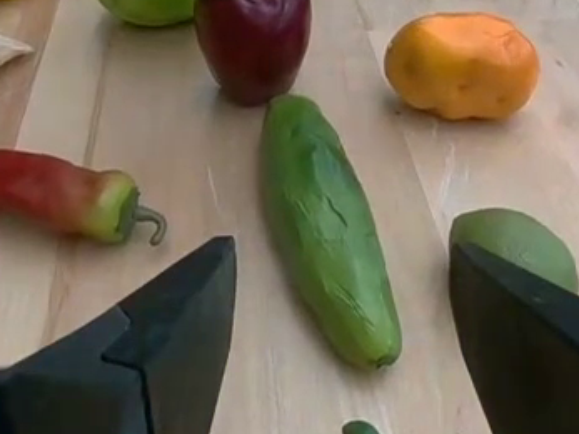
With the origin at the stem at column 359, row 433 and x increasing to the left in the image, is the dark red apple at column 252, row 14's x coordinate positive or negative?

positive

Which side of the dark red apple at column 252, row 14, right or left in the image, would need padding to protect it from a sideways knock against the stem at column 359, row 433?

right

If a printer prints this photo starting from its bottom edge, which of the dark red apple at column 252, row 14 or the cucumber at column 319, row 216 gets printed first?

the cucumber

